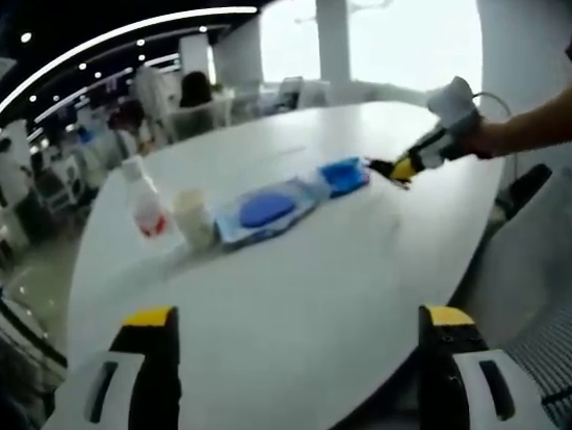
Now determine: the spot at column 198, row 100 or the spot at column 249, row 91, which is farther from the camera? the spot at column 249, row 91
How far is the spot at column 401, row 377 from where the picture was taken? Report lengths in inches. Round it. Write numbers in words. six inches
Do you think the spot at column 465, row 190 or the spot at column 230, row 160 is closer to the camera? the spot at column 465, row 190
How much is the distance from the spot at column 198, row 100 to the spot at column 401, row 377? Report lengths in inches. Round it. Write numbers in words. sixty-three inches
So how far away from us is the spot at column 226, row 390 in this picture? Report lengths in inches. Round it. Write numbers in words. six inches
What's the spatial distance between the spot at column 207, row 273 and the spot at column 230, row 160? Report lengths in inches. Round it. Write numbers in words. seventeen inches
Let me check the distance from the spot at column 249, row 91 to the spot at column 226, row 390. Report lengths in inches. Round it. Write numbers in words. one hundred twenty-nine inches
So is the spot at column 207, row 273 further from the camera than 17 inches, would you say? no
